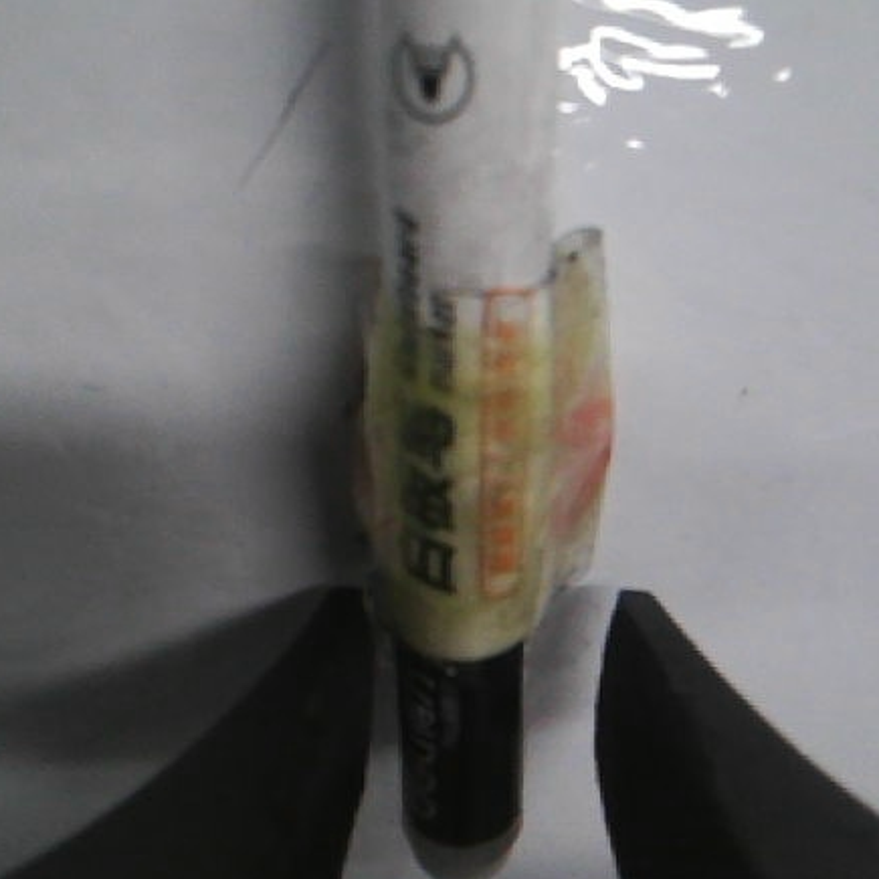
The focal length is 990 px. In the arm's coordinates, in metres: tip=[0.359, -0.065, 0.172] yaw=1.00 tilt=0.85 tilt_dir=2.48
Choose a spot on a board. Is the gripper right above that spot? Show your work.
Board: pixel (855, 340)
Spot straight below the gripper: (489, 661)
Error right in the image ≈ 0.041 m
Error up in the image ≈ 0.037 m
Image right, in the arm's axes = (cos(yaw), sin(yaw)) = (cos(1.00), sin(1.00)) = (0.540, 0.841)
Image up, in the arm's axes = (-sin(yaw), cos(yaw)) = (-0.841, 0.540)
Move = error right * image right + error up * image up = 0.041 * (0.540, 0.841) + 0.037 * (-0.841, 0.540) = (-0.009, 0.054) m
New position = tip + move = (0.359, -0.065) + (-0.009, 0.054) = (0.350, -0.011) m
Length of the move = sqrt((-0.009)^2 + 0.054^2) = 0.055 m
Lined up (within 0.02 m)? 0.055 >= 0.02, so no
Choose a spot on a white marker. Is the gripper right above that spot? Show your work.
White marker: pixel (459, 439)
Spot straight below the gripper: (489, 661)
Error right in the image ≈ -0.009 m
Error up in the image ≈ 0.011 m
Image right, in the arm's axes = (cos(yaw), sin(yaw)) = (cos(1.00), sin(1.00)) = (0.540, 0.841)
Image up, in the arm's axes = (-sin(yaw), cos(yaw)) = (-0.841, 0.540)
Move = error right * image right + error up * image up = -0.009 * (0.540, 0.841) + 0.011 * (-0.841, 0.540) = (-0.014, -0.002) m
New position = tip + move = (0.359, -0.065) + (-0.014, -0.002) = (0.345, -0.067) m
Length of the move = sqrt((-0.014)^2 + (-0.002)^2) = 0.014 m
Lined up (within 0.02 m)? 0.014 < 0.02, so yes
